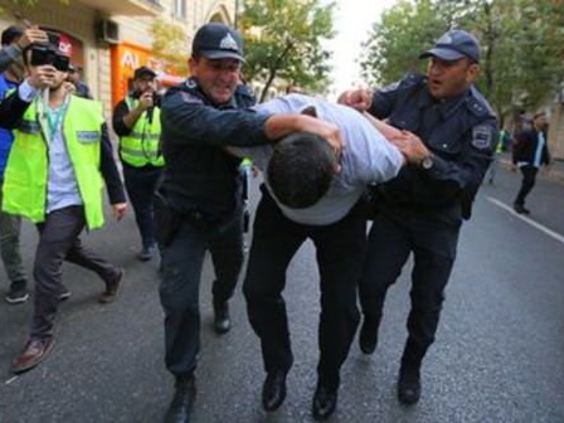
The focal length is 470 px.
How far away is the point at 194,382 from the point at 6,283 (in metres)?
2.44

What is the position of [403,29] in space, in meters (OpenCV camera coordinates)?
(8.33, -12.45, 32.07)

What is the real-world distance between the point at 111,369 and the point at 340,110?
2.06 metres

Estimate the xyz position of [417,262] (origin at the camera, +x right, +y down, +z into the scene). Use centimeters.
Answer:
(76, 29, 262)

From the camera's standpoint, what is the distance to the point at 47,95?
2.97 m

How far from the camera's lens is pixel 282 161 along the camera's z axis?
1597mm

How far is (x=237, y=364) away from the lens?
295cm

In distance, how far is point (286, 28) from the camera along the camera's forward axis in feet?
68.2

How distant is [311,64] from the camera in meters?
22.1

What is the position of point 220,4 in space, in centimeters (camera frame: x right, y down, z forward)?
(-323, -1102, 2542)

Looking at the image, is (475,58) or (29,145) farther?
(29,145)

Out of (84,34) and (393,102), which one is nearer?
(393,102)

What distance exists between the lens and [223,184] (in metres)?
2.37

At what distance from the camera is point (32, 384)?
2.69 metres

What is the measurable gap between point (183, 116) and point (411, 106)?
1.29m

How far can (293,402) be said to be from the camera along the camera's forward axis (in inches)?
102

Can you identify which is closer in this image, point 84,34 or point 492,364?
point 492,364

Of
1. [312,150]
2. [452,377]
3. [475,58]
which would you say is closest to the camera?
[312,150]

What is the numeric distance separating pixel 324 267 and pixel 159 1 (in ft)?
59.5

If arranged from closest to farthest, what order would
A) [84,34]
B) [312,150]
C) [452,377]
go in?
1. [312,150]
2. [452,377]
3. [84,34]

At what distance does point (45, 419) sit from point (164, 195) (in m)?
1.24

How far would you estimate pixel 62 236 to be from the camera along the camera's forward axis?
2.97 metres

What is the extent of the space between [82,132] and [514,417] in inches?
121
